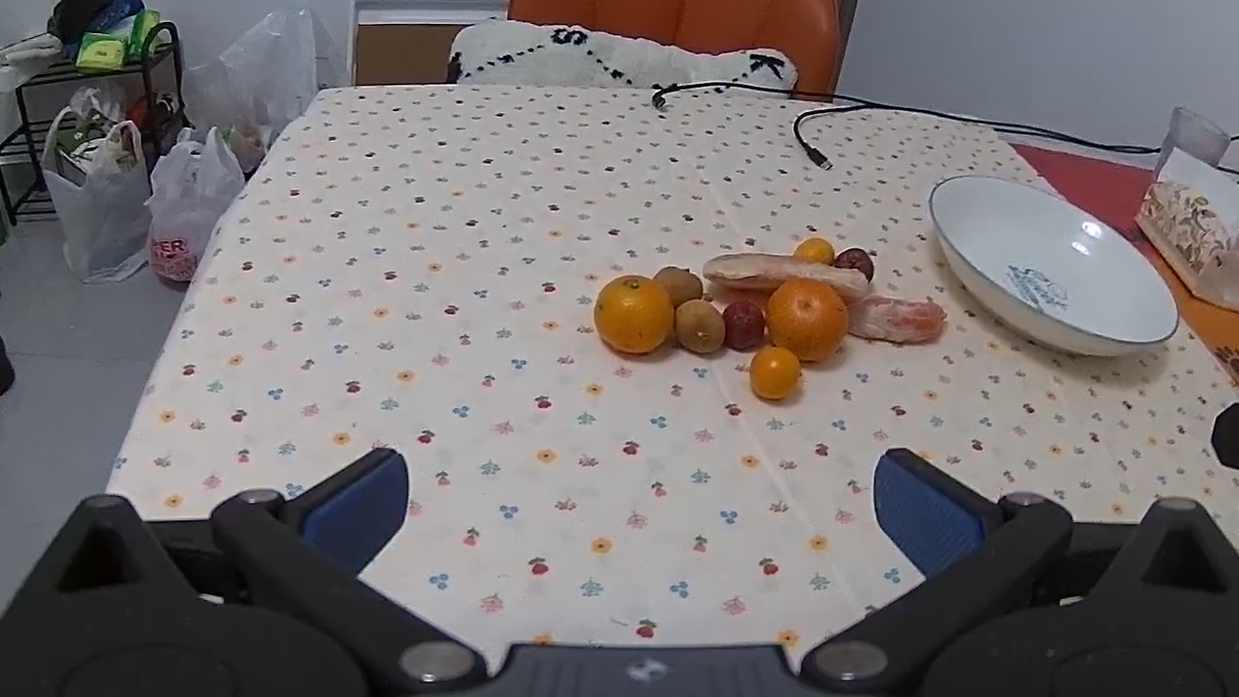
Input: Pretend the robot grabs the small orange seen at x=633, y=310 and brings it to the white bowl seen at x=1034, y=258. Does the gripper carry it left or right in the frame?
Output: right
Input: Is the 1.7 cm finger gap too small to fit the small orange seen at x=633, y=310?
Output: yes
